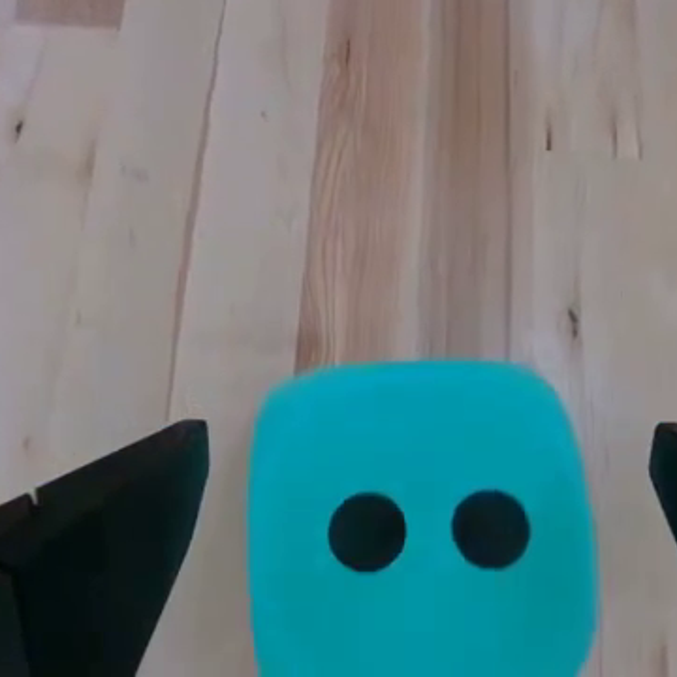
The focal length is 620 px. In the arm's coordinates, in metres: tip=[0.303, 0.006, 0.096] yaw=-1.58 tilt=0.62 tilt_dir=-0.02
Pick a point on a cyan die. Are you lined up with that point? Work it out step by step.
Cyan die: at (422, 518)
Where the gripper would land, going straight down: (423, 457)
Gap right in the picture ≈ -0.001 m
Gap up in the picture ≈ -0.013 m
Picture right, in the arm's axes = (cos(yaw), sin(yaw)) = (cos(-1.58), sin(-1.58)) = (-0.009, -1.000)
Picture up, in the arm's axes = (-sin(yaw), cos(yaw)) = (1.000, -0.009)
Move = gap right * picture right + gap up * picture up = -0.001 * (-0.009, -1.000) + (-0.013) * (1.000, -0.009) = (-0.013, 0.001) m
New position = tip + move = (0.303, 0.006) + (-0.013, 0.001) = (0.290, 0.007) m
Distance to move = sqrt((-0.013)^2 + 0.001^2) = 0.013 m
Lined up (within 0.02 m)? 0.013 < 0.02, so yes
